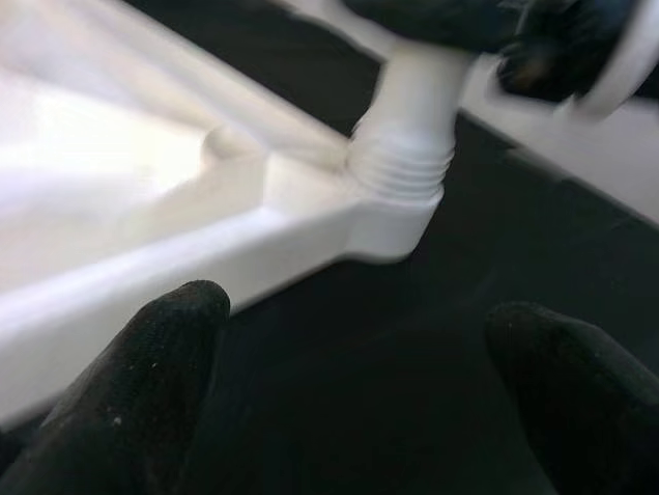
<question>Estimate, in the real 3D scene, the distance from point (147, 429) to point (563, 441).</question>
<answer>6.9 cm</answer>
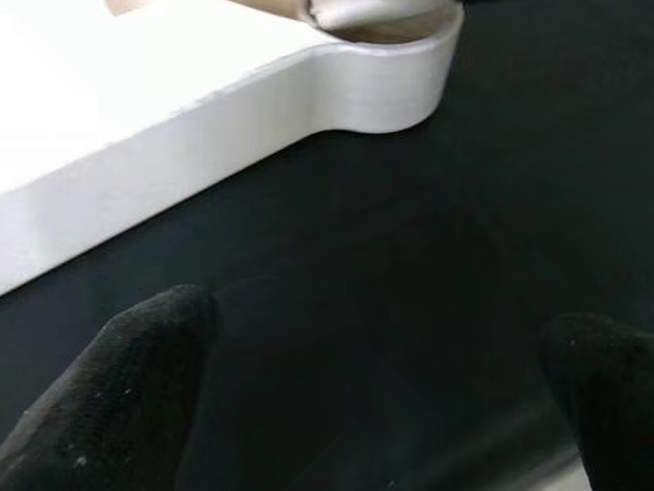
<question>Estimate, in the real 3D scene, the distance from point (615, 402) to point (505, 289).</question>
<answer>10.4 cm</answer>
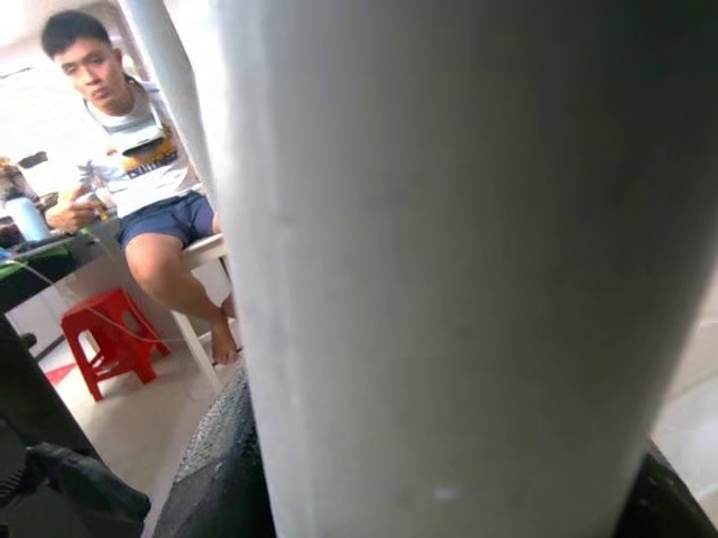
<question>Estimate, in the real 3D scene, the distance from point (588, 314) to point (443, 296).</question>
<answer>1.5 cm</answer>
